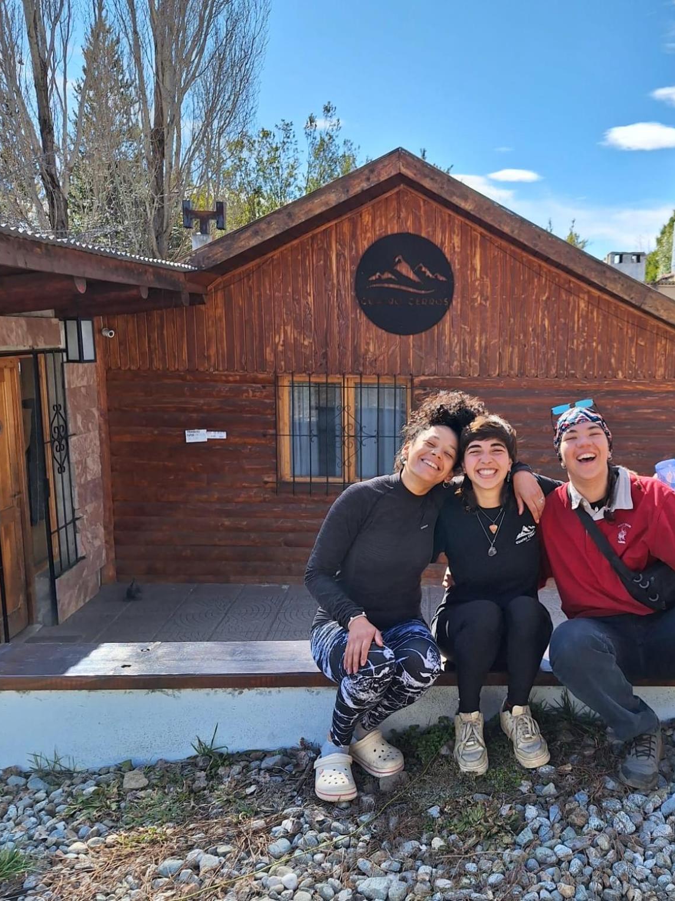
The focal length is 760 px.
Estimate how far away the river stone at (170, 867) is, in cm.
248.2
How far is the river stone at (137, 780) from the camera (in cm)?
294.9
